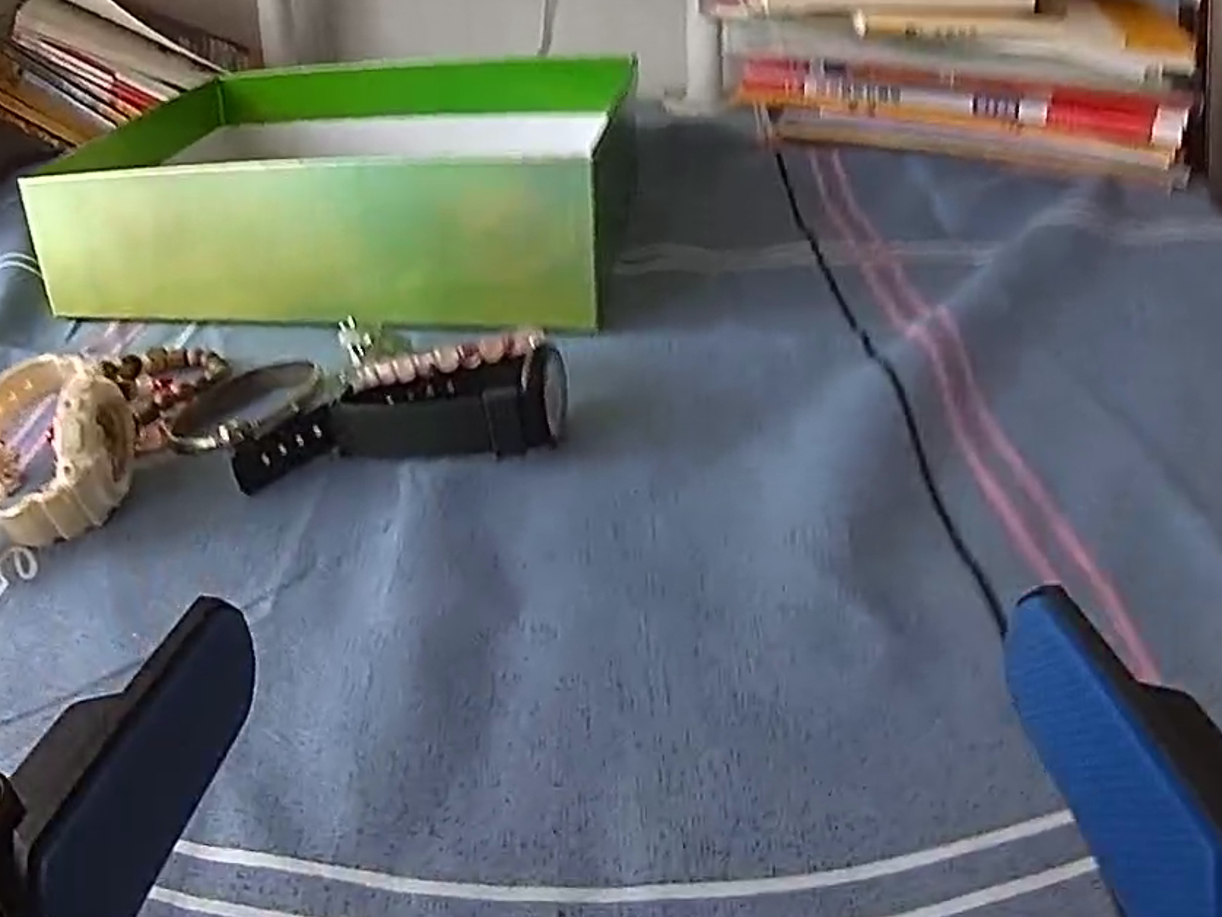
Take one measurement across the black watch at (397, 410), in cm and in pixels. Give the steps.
Real size ≈ 3.3 cm
Opposite edges: (390, 360), (405, 458)
Size in the image = √((405 - 390)² + (458 - 360)²) = 99 px
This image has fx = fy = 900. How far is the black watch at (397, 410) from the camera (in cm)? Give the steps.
Distance from the camera = focal length × real size / size in the image = 900 × 3.3 / 99 = 30.0 cm
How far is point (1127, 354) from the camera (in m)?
0.33
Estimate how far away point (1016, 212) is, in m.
0.46
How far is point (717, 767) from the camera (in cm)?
18.1
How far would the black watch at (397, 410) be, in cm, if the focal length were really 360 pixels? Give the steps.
Distance from the camera = focal length × real size / size in the image = 360 × 3.3 / 99 = 12.0 cm
